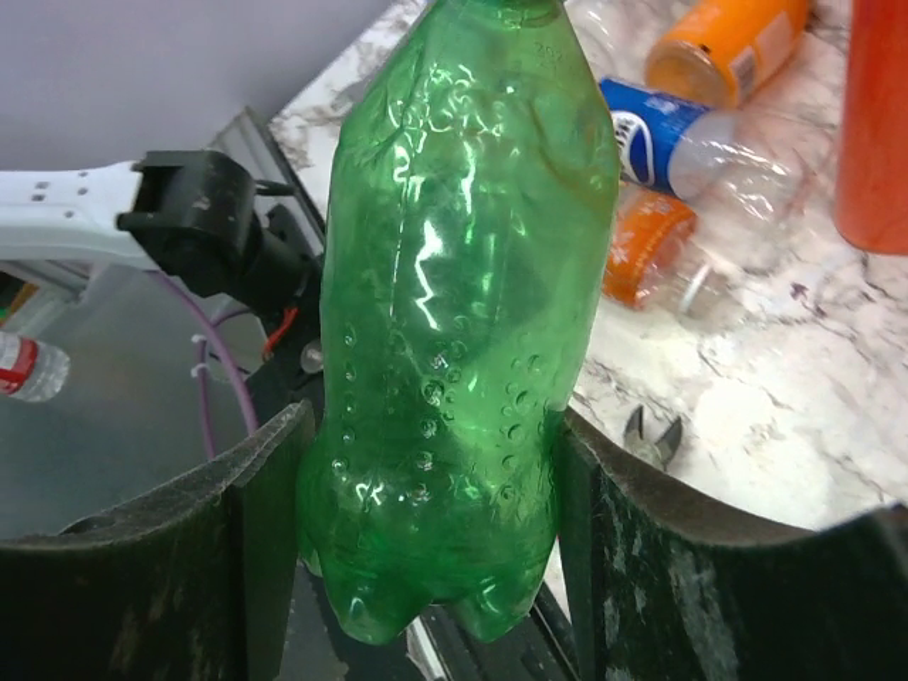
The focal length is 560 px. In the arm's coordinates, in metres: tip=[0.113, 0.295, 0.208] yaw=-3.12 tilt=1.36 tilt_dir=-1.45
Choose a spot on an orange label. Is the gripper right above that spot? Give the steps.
Orange label: at (657, 223)
Where the gripper would land: (436, 417)
Offset right in the image ≈ 0.061 m
Offset up in the image ≈ 0.146 m
Image right, in the arm's axes = (cos(yaw), sin(yaw)) = (cos(-3.12), sin(-3.12)) = (-1.000, -0.022)
Image up, in the arm's axes = (-sin(yaw), cos(yaw)) = (0.022, -1.000)
Move = offset right · image right + offset up · image up = 0.061 · (-1.000, -0.022) + 0.146 · (0.022, -1.000) = (-0.058, -0.147) m
Target = tip + move = (0.113, 0.295) + (-0.058, -0.147) = (0.055, 0.148) m
Distance to move = √((-0.058)² + (-0.147)²) = 0.158 m
Lined up (within 0.02 m)? 0.158 ≥ 0.02, so no
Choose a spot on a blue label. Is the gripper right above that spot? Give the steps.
Blue label: at (650, 119)
Where the gripper would land: (436, 417)
Offset right in the image ≈ 0.069 m
Offset up in the image ≈ 0.206 m
Image right, in the arm's axes = (cos(yaw), sin(yaw)) = (cos(-3.12), sin(-3.12)) = (-1.000, -0.022)
Image up, in the arm's axes = (-sin(yaw), cos(yaw)) = (0.022, -1.000)
Move = offset right · image right + offset up · image up = 0.069 · (-1.000, -0.022) + 0.206 · (0.022, -1.000) = (-0.064, -0.208) m
Target = tip + move = (0.113, 0.295) + (-0.064, -0.208) = (0.049, 0.087) m
Distance to move = √((-0.064)² + (-0.208)²) = 0.218 m
Lined up (within 0.02 m)? 0.218 ≥ 0.02, so no
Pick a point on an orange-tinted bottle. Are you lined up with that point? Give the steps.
Orange-tinted bottle: at (871, 197)
Where the gripper would land: (436, 417)
Offset right in the image ≈ 0.154 m
Offset up in the image ≈ 0.123 m
Image right, in the arm's axes = (cos(yaw), sin(yaw)) = (cos(-3.12), sin(-3.12)) = (-1.000, -0.022)
Image up, in the arm's axes = (-sin(yaw), cos(yaw)) = (0.022, -1.000)
Move = offset right · image right + offset up · image up = 0.154 · (-1.000, -0.022) + 0.123 · (0.022, -1.000) = (-0.151, -0.126) m
Target = tip + move = (0.113, 0.295) + (-0.151, -0.126) = (-0.038, 0.169) m
Distance to move = √((-0.151)² + (-0.126)²) = 0.197 m
Lined up (within 0.02 m)? 0.197 ≥ 0.02, so no
